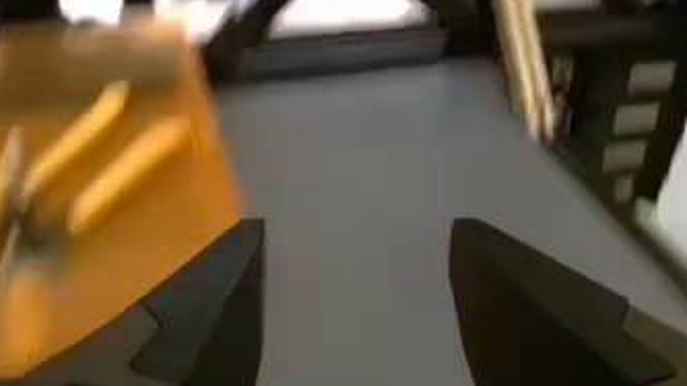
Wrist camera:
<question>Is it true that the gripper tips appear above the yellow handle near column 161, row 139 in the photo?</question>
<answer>No.</answer>
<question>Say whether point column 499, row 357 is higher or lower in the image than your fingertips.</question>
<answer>In the image, point column 499, row 357 appears lower than the fingertips.</answer>
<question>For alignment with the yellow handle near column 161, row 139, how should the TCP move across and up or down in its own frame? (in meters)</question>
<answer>It's 0.099 m left and 0.103 m down.</answer>
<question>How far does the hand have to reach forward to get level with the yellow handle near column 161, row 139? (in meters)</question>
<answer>Around 0.318 m to go.</answer>
